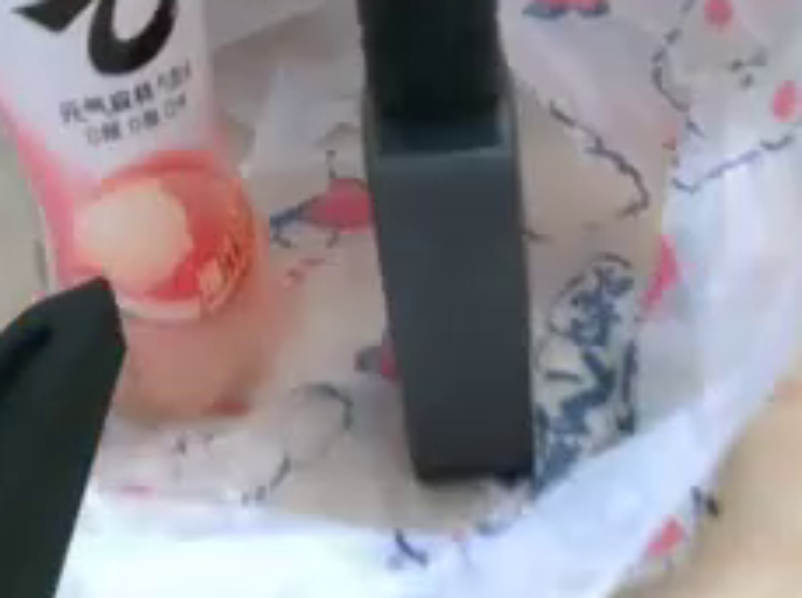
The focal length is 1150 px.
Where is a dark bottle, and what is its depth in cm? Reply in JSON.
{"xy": [436, 103], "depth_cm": 26.0}
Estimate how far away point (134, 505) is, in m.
0.297
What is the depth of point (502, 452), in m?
0.314
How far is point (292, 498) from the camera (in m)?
0.321
